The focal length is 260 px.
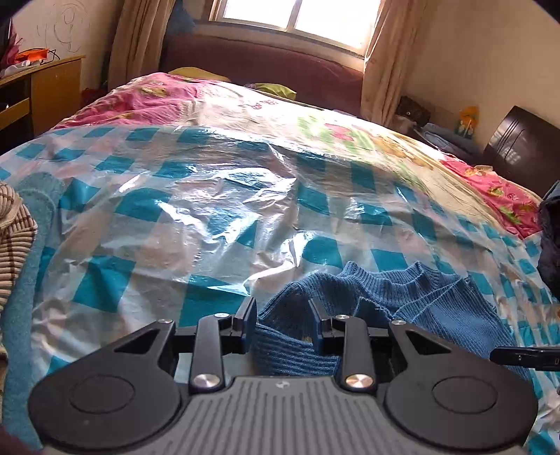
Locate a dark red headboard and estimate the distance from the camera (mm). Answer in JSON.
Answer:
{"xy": [266, 66], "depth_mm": 1670}

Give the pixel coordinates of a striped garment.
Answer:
(14, 238)

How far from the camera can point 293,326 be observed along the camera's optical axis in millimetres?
218

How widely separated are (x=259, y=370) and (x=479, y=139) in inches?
80.61

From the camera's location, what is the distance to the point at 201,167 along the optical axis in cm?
38.4

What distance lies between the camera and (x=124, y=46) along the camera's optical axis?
130.1cm

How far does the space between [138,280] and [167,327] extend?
148mm

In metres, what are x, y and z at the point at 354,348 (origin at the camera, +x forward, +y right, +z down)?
(0.076, 0.023, 0.034)

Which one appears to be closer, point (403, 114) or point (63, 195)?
point (63, 195)

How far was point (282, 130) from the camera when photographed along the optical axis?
63.8 cm

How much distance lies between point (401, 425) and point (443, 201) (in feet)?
2.399

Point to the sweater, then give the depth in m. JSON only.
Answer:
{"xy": [403, 298], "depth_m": 0.279}

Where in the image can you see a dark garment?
[550, 238]

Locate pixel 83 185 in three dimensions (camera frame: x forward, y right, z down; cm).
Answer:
(27.2, -27.1, -7.8)

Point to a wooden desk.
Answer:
(42, 94)

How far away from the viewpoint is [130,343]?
7.4 cm

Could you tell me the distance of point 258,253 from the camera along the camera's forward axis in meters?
0.277

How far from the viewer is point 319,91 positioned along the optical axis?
69.48 inches

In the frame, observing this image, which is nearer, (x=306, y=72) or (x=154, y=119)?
(x=154, y=119)

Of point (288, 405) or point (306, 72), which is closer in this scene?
point (288, 405)

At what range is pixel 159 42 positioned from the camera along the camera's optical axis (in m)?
1.416

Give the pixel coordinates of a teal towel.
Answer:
[31, 196]

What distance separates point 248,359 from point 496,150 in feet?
5.779
